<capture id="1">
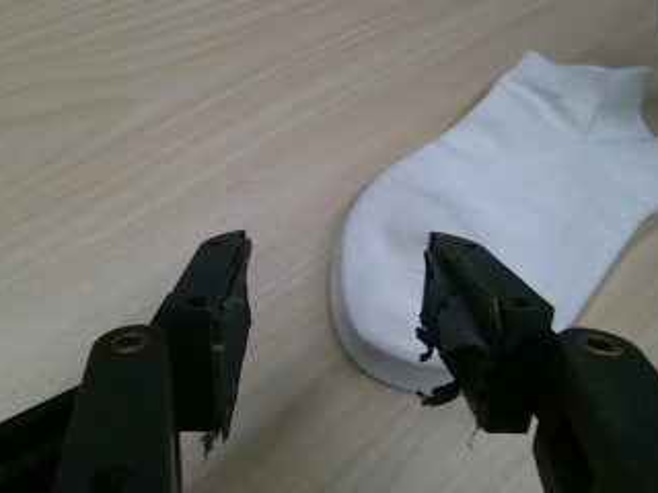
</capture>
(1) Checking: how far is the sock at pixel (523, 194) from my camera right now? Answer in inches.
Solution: 7.4 inches
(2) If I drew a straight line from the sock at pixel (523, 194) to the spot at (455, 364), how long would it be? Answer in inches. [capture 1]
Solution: 5.3 inches
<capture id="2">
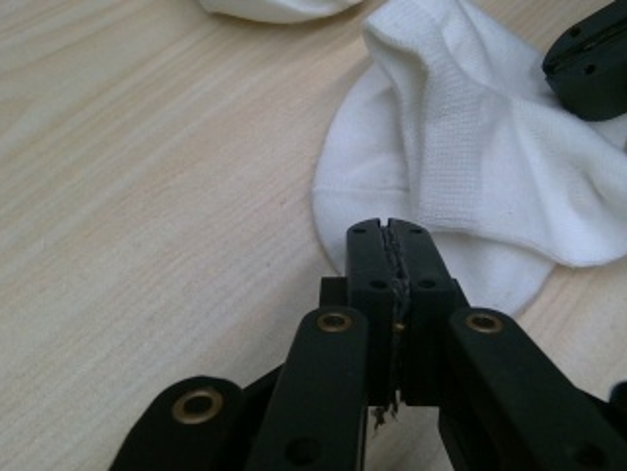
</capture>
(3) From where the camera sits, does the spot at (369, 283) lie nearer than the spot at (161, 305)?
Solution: yes
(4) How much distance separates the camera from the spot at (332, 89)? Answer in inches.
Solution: 5.6 inches
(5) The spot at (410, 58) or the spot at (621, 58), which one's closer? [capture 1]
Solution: the spot at (410, 58)
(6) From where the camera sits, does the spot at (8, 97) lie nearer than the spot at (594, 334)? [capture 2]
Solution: no
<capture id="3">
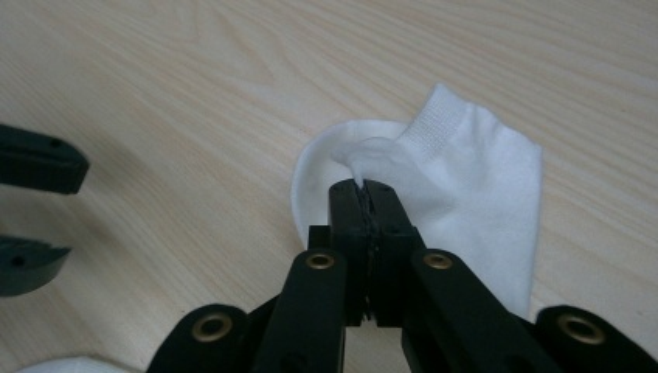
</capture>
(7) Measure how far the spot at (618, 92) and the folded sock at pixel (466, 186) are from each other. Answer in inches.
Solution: 4.3 inches
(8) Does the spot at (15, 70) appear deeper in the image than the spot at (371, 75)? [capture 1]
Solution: no
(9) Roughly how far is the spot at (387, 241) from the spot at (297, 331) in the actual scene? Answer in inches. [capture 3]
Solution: 1.2 inches
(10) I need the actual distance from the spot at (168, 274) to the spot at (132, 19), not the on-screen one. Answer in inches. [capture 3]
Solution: 6.3 inches
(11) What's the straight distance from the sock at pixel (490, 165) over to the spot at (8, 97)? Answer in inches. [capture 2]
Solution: 6.0 inches
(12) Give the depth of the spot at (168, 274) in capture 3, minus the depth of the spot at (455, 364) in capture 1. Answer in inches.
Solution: 2.4 inches
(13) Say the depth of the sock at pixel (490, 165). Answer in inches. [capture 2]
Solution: 4.1 inches
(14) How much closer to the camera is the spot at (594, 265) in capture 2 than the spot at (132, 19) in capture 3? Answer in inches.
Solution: 3.6 inches
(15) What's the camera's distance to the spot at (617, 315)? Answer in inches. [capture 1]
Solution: 6.7 inches
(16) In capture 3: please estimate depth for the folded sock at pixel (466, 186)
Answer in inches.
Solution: 5.5 inches
